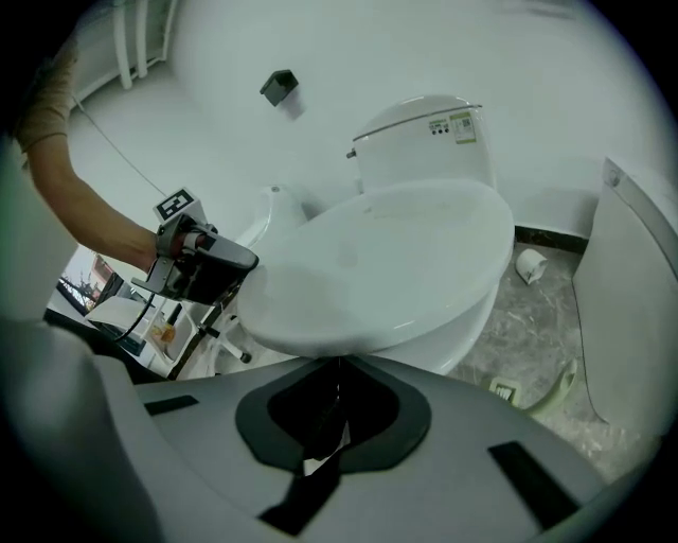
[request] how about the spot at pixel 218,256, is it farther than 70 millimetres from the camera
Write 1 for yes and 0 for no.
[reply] 1
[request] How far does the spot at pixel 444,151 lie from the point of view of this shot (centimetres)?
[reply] 29.7 centimetres.
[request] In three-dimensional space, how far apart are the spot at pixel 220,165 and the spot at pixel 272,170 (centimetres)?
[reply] 64.3 centimetres.
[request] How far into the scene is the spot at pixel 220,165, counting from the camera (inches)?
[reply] 46.3 inches.
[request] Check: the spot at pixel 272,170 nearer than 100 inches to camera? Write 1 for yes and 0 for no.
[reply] 1
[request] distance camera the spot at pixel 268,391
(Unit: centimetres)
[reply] 5.6 centimetres.
